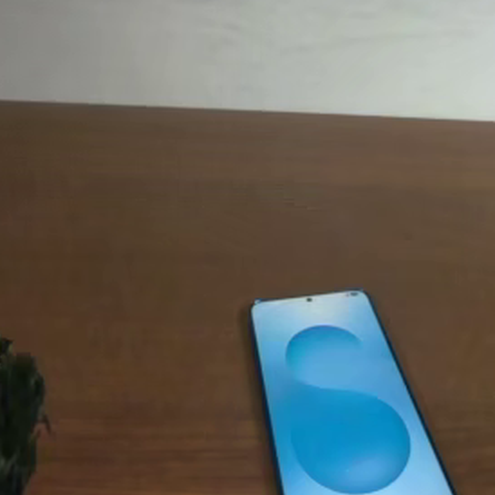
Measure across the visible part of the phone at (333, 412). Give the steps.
Physical span ≈ 7.3 cm
Opposite edges: (269, 423), (412, 399)
Span in the image = √((412 - 269)² + (423 - 399)²) = 145 px
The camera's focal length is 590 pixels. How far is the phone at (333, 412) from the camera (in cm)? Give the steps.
Distance from the camera = focal length · physical span / span in the image = 590 · 7.3 / 145 = 29.7 cm
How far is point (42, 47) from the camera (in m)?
0.596
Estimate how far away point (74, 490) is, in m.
0.256
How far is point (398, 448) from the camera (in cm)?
27.3
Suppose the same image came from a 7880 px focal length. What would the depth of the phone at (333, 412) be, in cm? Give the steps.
Distance from the camera = focal length · physical span / span in the image = 7880 · 7.3 / 145 = 396.7 cm
